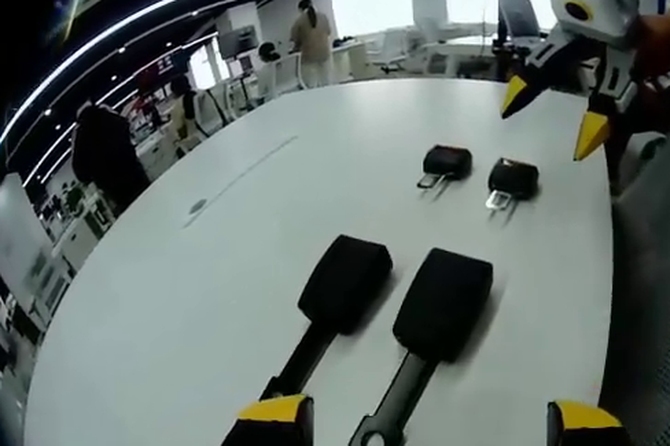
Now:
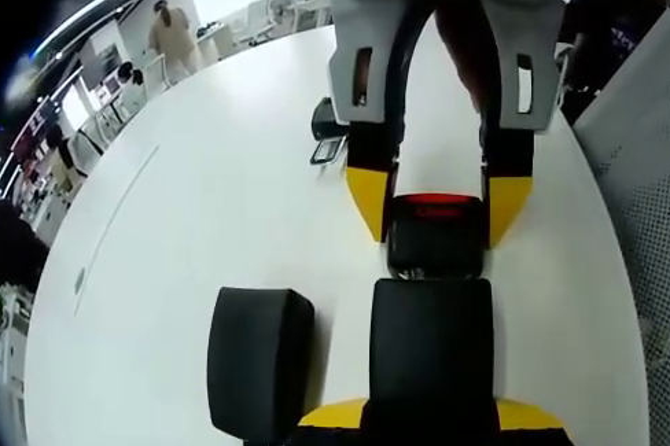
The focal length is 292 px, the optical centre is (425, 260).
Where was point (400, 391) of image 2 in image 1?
[425, 310]
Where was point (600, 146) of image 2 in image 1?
[632, 214]
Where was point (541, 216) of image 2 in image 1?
[560, 251]
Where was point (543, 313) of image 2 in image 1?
[537, 310]
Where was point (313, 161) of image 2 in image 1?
[419, 185]
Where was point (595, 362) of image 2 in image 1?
[567, 355]
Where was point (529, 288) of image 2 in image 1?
[533, 292]
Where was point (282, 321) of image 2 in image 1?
[372, 260]
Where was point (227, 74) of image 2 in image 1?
[358, 97]
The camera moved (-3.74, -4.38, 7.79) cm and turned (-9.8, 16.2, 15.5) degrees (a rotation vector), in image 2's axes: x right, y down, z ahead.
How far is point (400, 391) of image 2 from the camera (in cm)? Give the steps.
Match in image 1: (425, 310)
Lens distortion: too large to triangulate
Depth: about 10.3 cm
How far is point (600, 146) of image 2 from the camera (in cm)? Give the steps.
Match in image 1: (632, 214)
Lens distortion: too large to triangulate
Depth: about 21.8 cm
